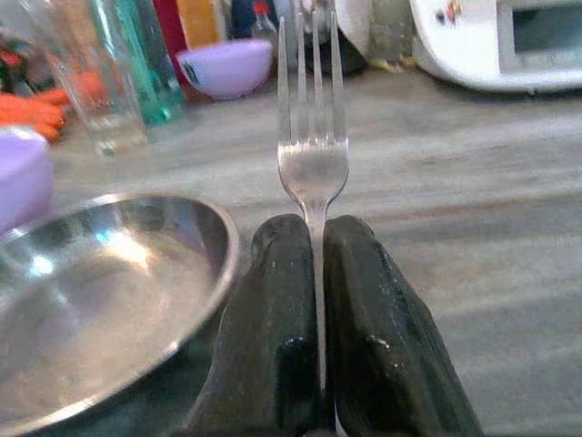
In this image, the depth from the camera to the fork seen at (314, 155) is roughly 4.9 inches.
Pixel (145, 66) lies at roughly 16.9 inches from the camera.
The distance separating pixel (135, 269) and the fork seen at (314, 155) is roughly 4.9 inches.
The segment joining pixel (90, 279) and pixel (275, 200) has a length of 4.6 inches.
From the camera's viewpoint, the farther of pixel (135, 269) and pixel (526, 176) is pixel (526, 176).
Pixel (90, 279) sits 7.7 inches from the camera.
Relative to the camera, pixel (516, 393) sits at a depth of 4.7 inches.
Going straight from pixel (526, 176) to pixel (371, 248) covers 8.0 inches.
